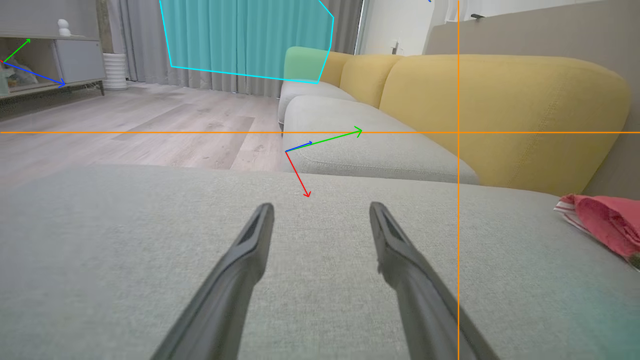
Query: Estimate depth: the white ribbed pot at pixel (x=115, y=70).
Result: 241.1 centimetres.
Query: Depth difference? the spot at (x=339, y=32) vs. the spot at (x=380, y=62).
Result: 154.9 centimetres.
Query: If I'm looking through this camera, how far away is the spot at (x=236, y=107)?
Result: 253.5 centimetres.
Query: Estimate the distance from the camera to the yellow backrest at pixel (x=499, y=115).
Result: 69.8 centimetres.
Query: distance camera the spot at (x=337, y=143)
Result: 66.9 centimetres.
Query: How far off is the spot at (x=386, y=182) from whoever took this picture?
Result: 44.4 centimetres.
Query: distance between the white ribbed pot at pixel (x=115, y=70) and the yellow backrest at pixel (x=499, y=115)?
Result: 328.8 centimetres.
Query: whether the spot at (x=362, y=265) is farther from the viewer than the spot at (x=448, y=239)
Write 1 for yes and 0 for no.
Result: 0
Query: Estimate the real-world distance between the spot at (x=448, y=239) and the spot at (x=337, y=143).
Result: 43.7 centimetres.
